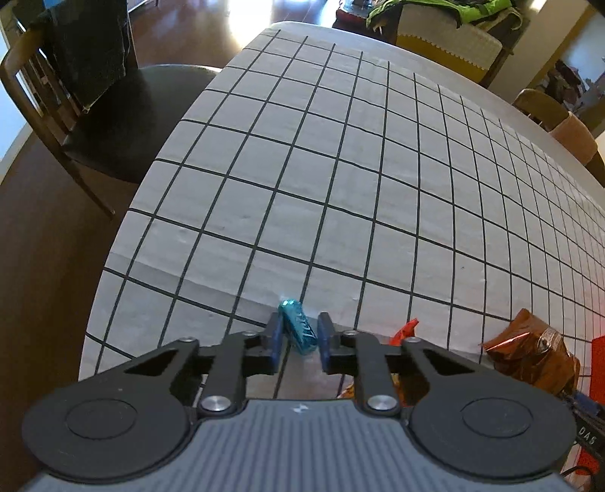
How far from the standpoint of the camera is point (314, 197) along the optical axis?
0.207m

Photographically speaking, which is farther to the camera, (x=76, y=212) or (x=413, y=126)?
(x=76, y=212)

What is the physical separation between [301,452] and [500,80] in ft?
7.550

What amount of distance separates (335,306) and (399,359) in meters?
0.094

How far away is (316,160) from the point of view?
22.1cm

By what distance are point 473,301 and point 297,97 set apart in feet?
0.804

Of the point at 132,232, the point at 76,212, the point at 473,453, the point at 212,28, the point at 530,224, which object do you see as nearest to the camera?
the point at 473,453

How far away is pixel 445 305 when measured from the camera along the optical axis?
0.194 meters

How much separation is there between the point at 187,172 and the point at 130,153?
472mm

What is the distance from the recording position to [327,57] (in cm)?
28.5

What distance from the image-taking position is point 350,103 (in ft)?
0.840

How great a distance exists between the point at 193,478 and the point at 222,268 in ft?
0.488

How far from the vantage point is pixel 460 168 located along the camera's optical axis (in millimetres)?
252

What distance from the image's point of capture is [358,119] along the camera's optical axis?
249 millimetres

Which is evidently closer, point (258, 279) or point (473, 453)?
point (473, 453)

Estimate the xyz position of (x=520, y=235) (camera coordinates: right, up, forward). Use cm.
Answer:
(23.9, 1.8, 23.8)

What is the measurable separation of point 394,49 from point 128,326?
0.472m

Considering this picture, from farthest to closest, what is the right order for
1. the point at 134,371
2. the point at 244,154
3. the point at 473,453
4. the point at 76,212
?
1. the point at 76,212
2. the point at 244,154
3. the point at 134,371
4. the point at 473,453

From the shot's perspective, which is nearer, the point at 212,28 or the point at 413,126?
the point at 413,126

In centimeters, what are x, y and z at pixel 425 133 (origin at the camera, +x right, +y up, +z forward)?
(13.4, 12.6, 26.1)

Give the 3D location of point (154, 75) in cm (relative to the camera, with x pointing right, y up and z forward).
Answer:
(-43.0, 52.0, 63.3)

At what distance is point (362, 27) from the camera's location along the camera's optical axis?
1665mm

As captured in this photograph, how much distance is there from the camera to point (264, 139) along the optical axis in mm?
221
